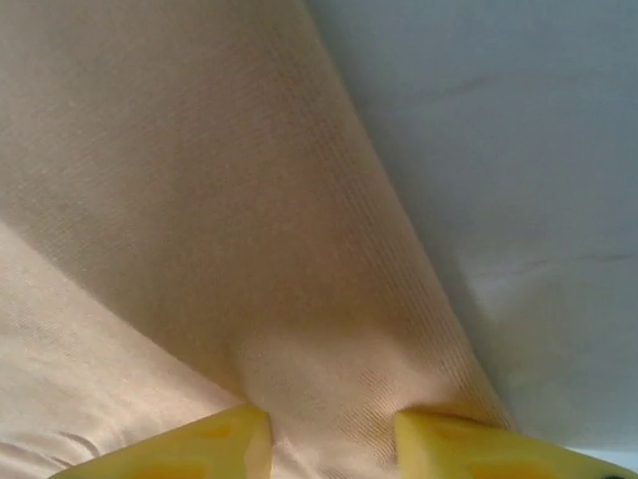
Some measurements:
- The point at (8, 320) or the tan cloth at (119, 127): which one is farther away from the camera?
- The point at (8, 320).
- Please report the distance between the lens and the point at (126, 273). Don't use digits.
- Eight centimetres.
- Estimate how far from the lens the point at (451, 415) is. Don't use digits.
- Eight centimetres.
